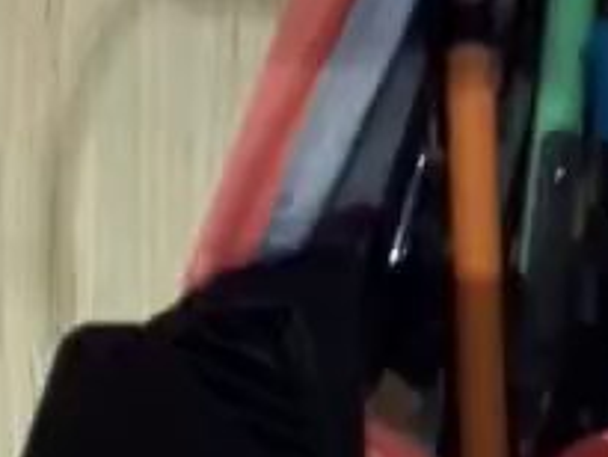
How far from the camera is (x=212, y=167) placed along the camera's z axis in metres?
0.269

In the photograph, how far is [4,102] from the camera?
10.98 inches

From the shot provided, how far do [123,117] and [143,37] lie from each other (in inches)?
0.81

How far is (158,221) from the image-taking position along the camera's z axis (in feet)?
0.898

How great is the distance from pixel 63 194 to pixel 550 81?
0.131 metres

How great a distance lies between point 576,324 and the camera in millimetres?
211

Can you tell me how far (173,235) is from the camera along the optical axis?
0.898 ft

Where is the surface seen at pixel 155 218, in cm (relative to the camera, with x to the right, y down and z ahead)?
(-3.7, -0.3, 27.4)

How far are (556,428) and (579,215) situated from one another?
4.4 centimetres

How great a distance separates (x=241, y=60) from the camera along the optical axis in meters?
0.264

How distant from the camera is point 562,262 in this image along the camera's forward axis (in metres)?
0.212

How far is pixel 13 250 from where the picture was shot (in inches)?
11.16

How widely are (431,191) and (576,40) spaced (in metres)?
0.044

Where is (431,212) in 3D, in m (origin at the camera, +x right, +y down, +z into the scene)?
(0.027, -0.003, 0.227)

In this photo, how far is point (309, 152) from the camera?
0.587 feet

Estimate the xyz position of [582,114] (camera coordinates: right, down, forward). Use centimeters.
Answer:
(5.4, -2.2, 20.7)
